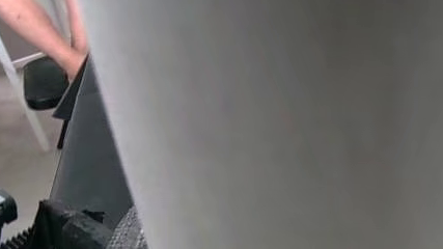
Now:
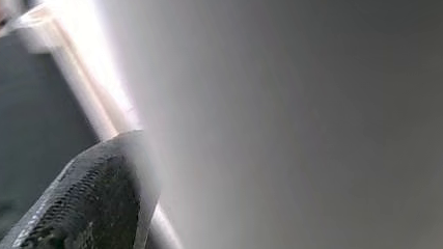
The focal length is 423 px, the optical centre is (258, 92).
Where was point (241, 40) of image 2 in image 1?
[426, 158]
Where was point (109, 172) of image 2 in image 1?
on the gripper
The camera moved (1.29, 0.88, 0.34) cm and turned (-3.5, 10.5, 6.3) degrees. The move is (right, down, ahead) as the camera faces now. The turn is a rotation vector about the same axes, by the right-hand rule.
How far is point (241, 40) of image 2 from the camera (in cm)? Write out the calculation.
Match in image 1: (426, 158)
Lens distortion: small
With the camera's turn undone = (426, 158) rotated by (3.5, -10.5, -6.3) degrees = (345, 115)
Disparity in x = 345 - 241 = 104 px
Pixels from centre = 345 - 258 = 87 px
Depth = (focal length * move right - pixels from centre * move ahead) / disparity = (423 * 1.29 - 87 * 0.34) / 104 = (545.67 - 29.58) / 104 = 516.09 / 104 = 5.0 cm
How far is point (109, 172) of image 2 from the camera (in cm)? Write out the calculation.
Match in image 1: it moves with the camera, so can't triangulate
Estimated depth ≈ 6.8 cm
